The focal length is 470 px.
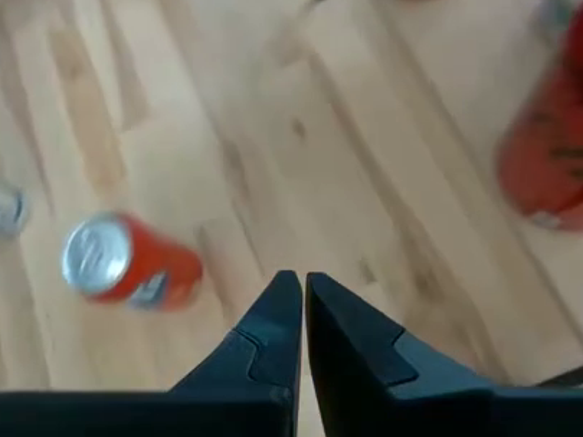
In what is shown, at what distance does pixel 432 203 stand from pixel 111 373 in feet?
1.043

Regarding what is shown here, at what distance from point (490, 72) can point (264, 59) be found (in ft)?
0.838

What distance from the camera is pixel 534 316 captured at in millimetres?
360

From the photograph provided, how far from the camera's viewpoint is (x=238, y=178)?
43.5cm

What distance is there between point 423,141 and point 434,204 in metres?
0.057

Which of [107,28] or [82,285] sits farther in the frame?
[107,28]

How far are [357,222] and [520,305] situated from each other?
0.457 ft

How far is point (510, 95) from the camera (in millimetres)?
255

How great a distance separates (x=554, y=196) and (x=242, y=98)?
0.324 meters

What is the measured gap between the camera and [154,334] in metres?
0.413

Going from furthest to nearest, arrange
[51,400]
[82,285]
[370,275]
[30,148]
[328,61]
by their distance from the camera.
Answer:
[30,148] → [328,61] → [370,275] → [82,285] → [51,400]

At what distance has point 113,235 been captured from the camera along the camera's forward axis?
1.014 ft

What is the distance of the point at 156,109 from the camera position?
0.473 meters

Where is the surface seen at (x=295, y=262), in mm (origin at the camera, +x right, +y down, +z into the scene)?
(3, 38, 405)

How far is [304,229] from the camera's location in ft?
1.349

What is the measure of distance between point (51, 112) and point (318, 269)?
1.127 ft

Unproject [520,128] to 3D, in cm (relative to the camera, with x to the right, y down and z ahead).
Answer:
(9.8, -3.9, 20.5)

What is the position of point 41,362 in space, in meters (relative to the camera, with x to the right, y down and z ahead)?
(-0.236, 0.137, 0.427)

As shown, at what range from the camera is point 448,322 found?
370 mm

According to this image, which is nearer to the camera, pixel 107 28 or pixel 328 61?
pixel 328 61

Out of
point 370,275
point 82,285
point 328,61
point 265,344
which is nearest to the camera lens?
point 265,344

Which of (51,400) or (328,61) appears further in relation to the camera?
(328,61)

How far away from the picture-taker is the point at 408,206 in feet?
1.308
